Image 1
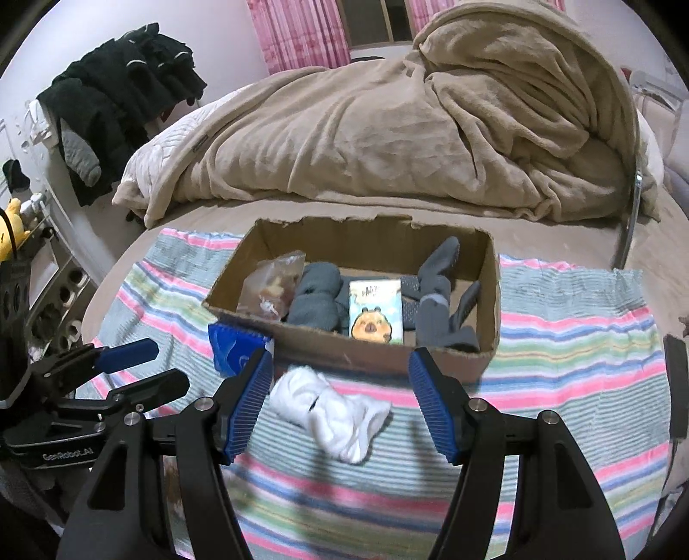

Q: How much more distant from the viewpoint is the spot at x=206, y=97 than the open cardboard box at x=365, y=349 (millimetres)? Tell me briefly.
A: Just about 1436 millimetres.
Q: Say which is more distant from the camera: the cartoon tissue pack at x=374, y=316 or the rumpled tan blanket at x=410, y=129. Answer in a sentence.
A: It's the rumpled tan blanket.
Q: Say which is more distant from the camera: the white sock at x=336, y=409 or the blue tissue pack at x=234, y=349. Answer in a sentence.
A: The farther one is the blue tissue pack.
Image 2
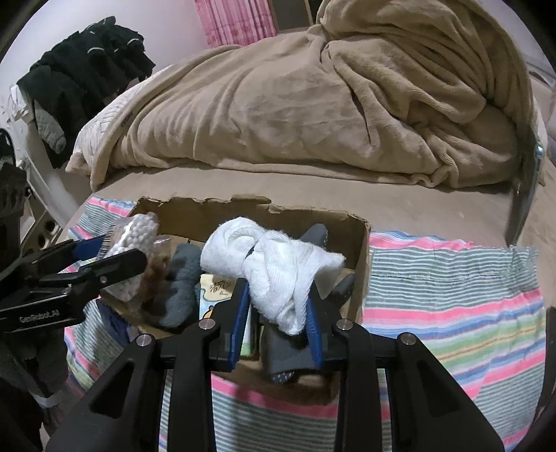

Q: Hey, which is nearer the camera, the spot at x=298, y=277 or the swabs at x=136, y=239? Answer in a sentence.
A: It's the spot at x=298, y=277.
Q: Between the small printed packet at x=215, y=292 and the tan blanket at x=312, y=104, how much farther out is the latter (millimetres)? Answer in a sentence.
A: That's about 119 millimetres.
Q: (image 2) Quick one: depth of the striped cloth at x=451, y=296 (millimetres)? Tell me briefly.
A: About 152 millimetres from the camera.
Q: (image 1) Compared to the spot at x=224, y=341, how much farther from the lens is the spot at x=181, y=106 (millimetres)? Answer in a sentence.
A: The spot at x=181, y=106 is 1042 millimetres farther back.
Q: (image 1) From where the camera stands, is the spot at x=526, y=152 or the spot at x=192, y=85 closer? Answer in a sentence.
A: I'd say the spot at x=526, y=152.
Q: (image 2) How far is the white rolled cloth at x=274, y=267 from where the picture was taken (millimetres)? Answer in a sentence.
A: The camera is 111 millimetres from the white rolled cloth at x=274, y=267.
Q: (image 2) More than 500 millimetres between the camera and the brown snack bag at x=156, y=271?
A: No
